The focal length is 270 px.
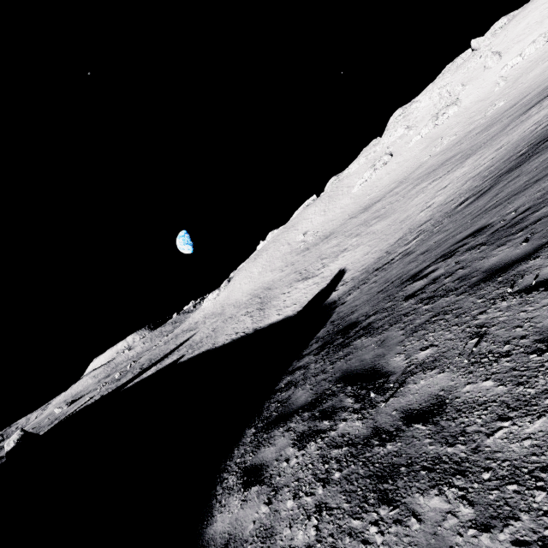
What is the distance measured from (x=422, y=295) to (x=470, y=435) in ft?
13.0

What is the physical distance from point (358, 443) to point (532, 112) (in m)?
33.7

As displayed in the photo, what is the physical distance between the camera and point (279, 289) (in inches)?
1879

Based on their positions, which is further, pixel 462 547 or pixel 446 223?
pixel 446 223

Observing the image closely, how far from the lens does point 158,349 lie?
78000 mm

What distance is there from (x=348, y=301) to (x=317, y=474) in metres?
14.4

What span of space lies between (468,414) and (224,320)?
58474 mm

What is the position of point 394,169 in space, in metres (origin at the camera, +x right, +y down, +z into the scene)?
(27.59, -23.86, 62.84)

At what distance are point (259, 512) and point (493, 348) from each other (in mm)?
2826

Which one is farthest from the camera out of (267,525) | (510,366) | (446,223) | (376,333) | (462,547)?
(446,223)

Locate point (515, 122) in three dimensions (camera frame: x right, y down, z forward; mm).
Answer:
(22844, -14405, 25969)

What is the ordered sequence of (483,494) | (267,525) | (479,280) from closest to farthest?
1. (483,494)
2. (267,525)
3. (479,280)

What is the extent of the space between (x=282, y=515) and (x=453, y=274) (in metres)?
5.00

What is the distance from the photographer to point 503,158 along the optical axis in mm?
16922

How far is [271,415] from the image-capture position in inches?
204

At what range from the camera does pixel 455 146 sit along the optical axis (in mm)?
44469

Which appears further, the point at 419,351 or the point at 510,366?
the point at 419,351

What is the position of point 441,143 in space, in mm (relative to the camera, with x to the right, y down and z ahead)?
(31902, -24885, 52219)

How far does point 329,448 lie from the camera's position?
9.66 ft

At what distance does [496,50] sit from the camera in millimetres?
54656

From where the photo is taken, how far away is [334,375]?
189 inches

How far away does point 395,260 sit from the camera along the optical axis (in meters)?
16.8

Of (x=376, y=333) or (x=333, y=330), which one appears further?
(x=333, y=330)
